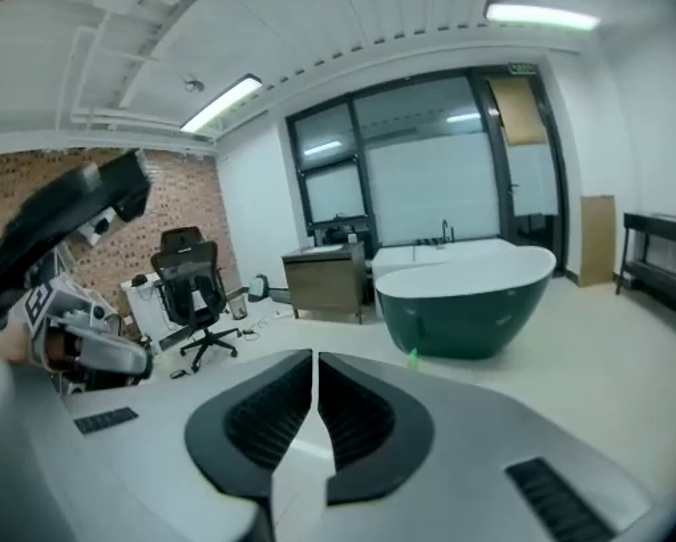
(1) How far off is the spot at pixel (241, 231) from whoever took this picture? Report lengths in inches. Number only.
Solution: 113.3
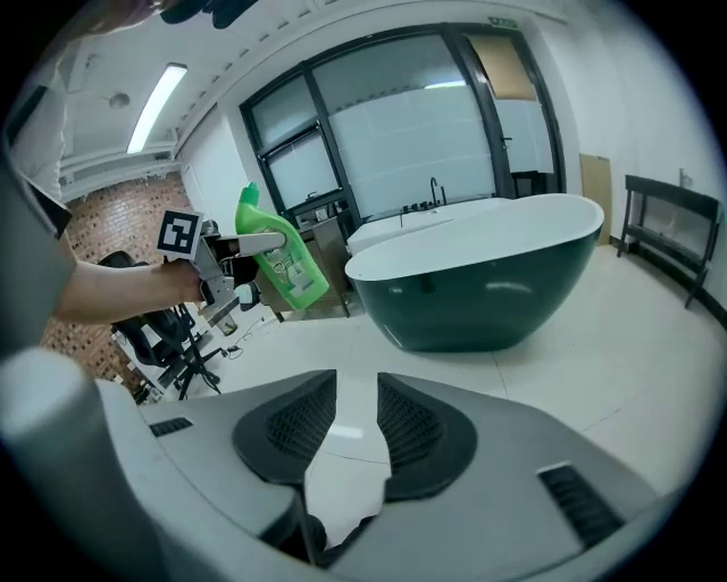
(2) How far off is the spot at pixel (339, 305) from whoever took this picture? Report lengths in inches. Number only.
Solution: 50.7
